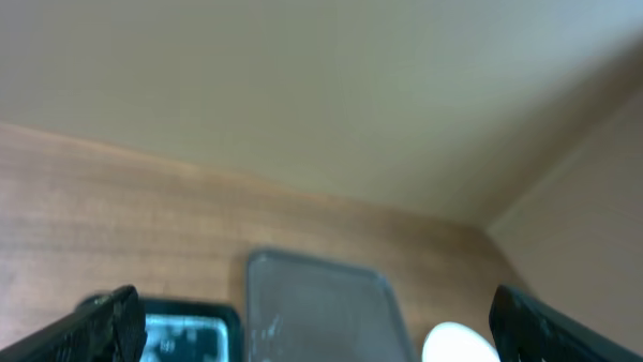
The distance between the camera and the tray at (317, 298) comes out to 58 cm.
The distance between the camera and pixel (405, 291) comes out to 70 cm.
In this image, pixel (513, 159) is behind pixel (457, 105) by roughly 16 cm.
For pixel (369, 28) versus pixel (642, 258), the deeper object is pixel (642, 258).
The distance separating pixel (642, 258) and the tray at (317, 298) is roughly 73 cm.
distance from pixel (86, 25) to pixel (457, 105) is roughly 68 cm
Between pixel (405, 291) and pixel (513, 159), the distance is 48 cm.
Looking through the camera, pixel (616, 126) is about 86 cm away.
